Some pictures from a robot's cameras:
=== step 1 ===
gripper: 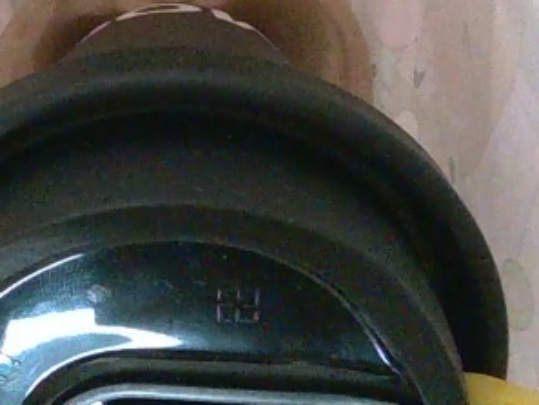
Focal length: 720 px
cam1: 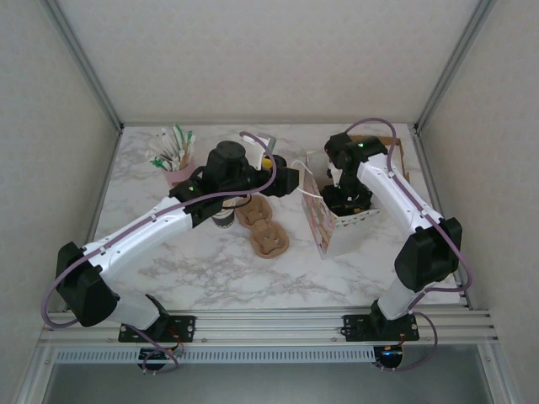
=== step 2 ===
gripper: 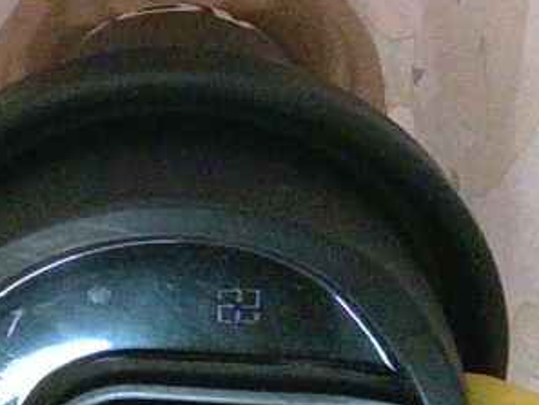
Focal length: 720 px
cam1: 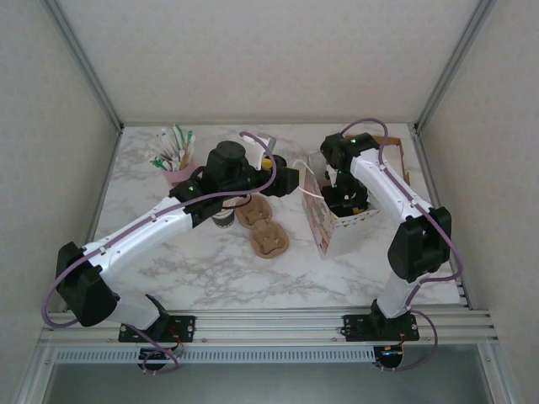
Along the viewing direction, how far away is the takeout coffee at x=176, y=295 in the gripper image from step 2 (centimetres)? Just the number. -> 7.3
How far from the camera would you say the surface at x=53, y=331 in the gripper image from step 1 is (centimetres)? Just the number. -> 7.2
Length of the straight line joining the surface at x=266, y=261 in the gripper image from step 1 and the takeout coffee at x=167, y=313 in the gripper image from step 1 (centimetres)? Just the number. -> 1.1
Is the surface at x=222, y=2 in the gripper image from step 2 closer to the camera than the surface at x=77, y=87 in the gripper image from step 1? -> No.
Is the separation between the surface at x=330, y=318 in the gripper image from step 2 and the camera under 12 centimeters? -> Yes.
